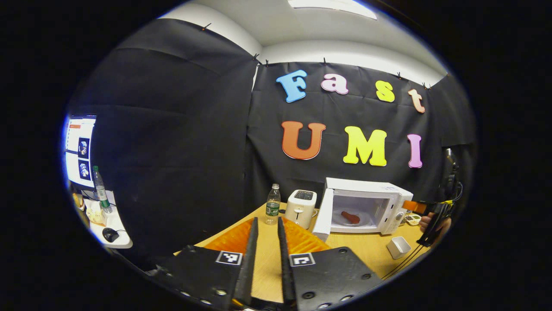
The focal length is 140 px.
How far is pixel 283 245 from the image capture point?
81 millimetres

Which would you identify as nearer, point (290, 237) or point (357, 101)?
point (290, 237)

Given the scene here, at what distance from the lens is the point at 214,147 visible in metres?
0.770

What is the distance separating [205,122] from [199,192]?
1.541 ft

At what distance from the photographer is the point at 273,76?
0.989m

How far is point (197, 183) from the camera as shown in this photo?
2.289 feet

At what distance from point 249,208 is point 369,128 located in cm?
112.9

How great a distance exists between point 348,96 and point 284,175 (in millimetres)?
814

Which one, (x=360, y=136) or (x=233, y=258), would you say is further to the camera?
(x=360, y=136)

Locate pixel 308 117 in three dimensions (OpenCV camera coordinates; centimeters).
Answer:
(24.2, -32.4, 91.6)

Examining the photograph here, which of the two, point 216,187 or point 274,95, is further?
point 274,95

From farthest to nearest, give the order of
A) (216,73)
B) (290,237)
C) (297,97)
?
(297,97), (216,73), (290,237)

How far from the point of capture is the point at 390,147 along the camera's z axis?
0.702 metres

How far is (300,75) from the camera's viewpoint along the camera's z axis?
941mm

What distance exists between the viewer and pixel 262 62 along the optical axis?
1079 mm

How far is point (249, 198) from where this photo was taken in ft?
3.294

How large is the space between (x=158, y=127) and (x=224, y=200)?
0.657 meters

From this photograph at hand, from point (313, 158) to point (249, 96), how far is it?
691mm

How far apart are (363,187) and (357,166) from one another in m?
0.383

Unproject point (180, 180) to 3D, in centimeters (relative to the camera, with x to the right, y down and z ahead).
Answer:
(-50.5, 14.2, 61.7)

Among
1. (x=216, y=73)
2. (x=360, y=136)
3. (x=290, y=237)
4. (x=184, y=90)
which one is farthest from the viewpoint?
(x=360, y=136)

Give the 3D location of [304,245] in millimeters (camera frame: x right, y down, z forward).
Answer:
(22, 72, 79)

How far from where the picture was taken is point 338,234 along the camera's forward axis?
436mm
